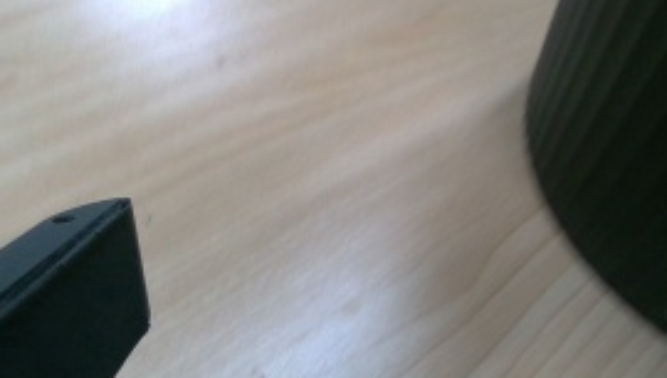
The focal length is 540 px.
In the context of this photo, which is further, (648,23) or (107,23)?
(107,23)

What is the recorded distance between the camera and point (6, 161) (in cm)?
20.4

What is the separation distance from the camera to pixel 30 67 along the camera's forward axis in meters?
0.23

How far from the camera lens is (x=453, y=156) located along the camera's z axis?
0.21 meters

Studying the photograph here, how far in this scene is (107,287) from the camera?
78mm

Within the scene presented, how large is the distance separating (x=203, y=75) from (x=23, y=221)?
0.09 metres

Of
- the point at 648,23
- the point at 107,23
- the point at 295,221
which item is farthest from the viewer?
the point at 107,23

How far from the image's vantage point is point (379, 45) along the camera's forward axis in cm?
24.1

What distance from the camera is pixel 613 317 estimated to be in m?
0.17

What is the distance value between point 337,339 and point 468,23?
16.3 cm

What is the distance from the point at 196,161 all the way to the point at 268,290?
6.0 cm

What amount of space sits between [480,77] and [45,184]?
175 millimetres

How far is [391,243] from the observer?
0.607 feet

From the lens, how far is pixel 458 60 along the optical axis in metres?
0.24

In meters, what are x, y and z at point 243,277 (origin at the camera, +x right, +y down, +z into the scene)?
(-0.029, 0.030, 0.178)

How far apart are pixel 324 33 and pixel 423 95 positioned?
0.180 ft

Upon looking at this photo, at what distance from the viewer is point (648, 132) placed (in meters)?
0.14

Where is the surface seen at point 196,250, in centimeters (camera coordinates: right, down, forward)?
(-4.6, 2.1, 18.3)

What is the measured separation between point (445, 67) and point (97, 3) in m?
0.16

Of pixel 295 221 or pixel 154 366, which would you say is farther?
pixel 295 221

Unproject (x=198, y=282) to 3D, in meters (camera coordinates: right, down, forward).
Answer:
(-0.044, 0.031, 0.177)

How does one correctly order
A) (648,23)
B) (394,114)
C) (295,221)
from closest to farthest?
(648,23) → (295,221) → (394,114)
